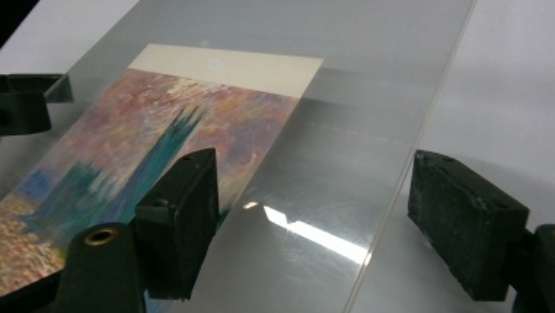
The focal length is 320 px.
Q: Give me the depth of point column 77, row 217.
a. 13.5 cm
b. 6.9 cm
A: a
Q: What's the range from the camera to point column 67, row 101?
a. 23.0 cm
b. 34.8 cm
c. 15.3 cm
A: a
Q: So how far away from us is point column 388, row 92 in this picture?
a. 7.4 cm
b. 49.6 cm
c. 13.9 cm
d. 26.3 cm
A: c
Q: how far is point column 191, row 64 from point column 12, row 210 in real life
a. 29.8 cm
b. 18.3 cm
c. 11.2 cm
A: c
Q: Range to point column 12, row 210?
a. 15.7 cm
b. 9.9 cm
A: a
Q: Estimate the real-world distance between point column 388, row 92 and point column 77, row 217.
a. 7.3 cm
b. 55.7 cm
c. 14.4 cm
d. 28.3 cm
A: c
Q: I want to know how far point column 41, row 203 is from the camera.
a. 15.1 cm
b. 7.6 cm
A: a
